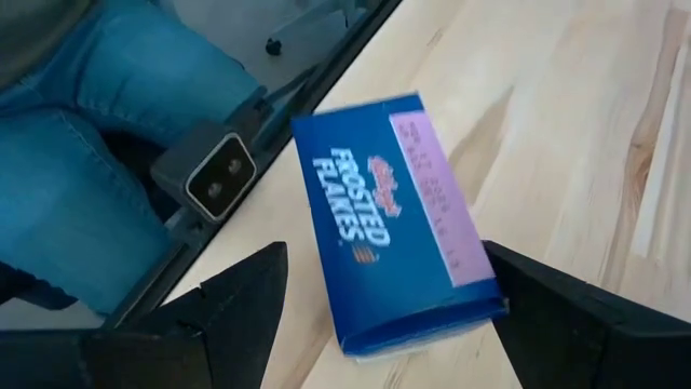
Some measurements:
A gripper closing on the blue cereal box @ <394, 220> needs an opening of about 41mm.
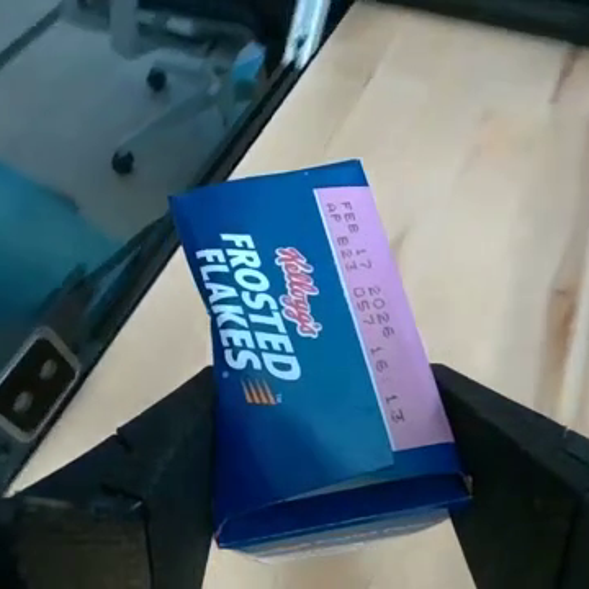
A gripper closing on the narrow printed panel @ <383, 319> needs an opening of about 10mm.
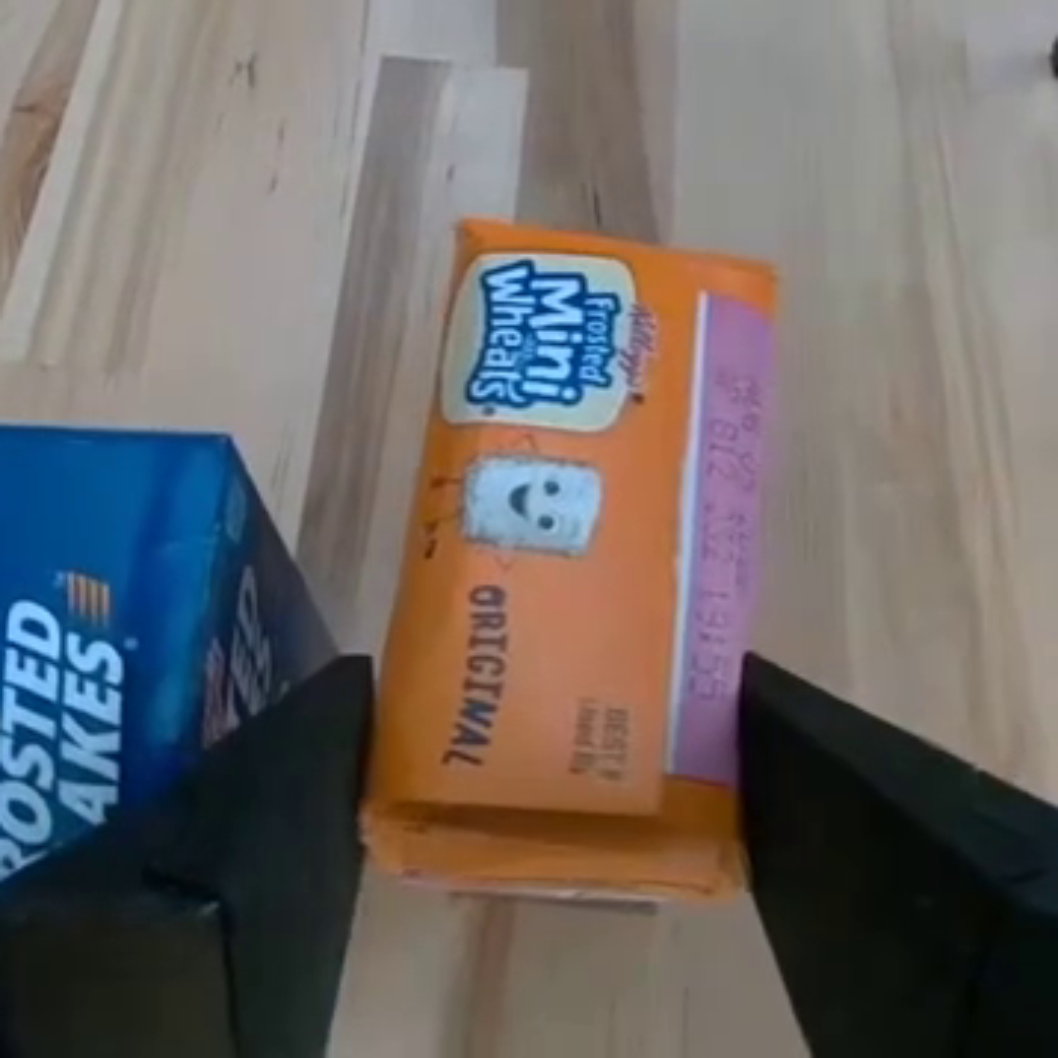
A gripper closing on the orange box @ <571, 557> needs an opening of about 36mm.
